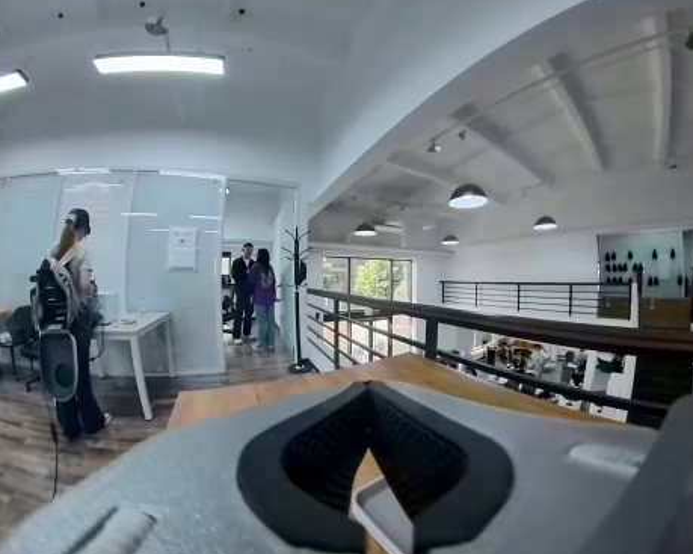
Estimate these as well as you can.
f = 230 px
Does the camera see the spot at [230, 248] at a greater distance than the spot at [491, 120]? (Y/N) -> Y
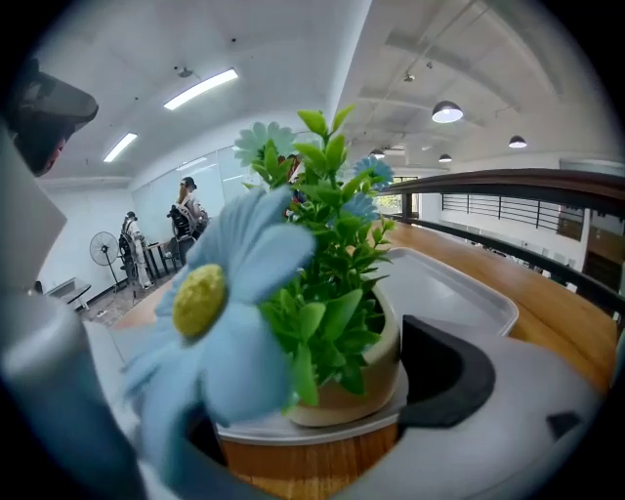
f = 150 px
Does the camera see the spot at [210, 140] at a greater distance than the spot at [414, 141]? (Y/N) -> N
